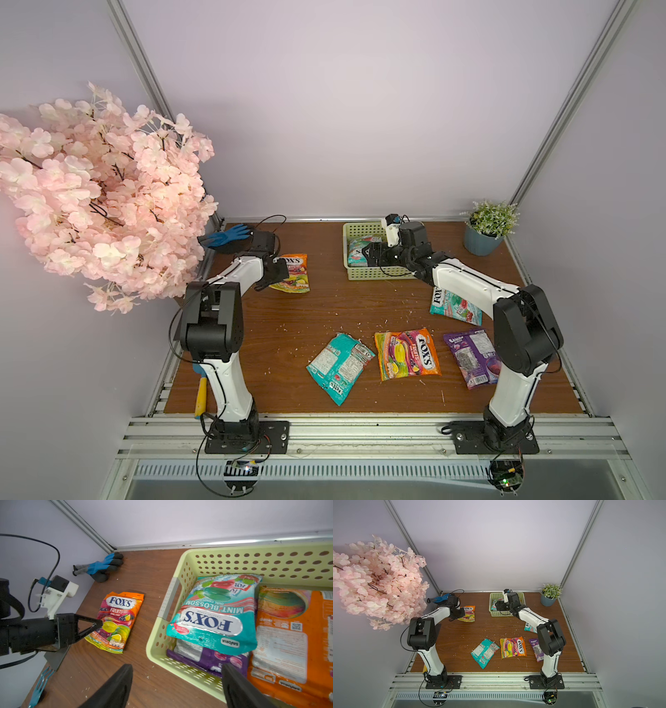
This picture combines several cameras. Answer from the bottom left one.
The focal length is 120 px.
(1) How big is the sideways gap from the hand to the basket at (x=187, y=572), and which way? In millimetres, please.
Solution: 37 mm to the right
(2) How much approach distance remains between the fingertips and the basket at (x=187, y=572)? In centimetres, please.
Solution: 20.1 cm
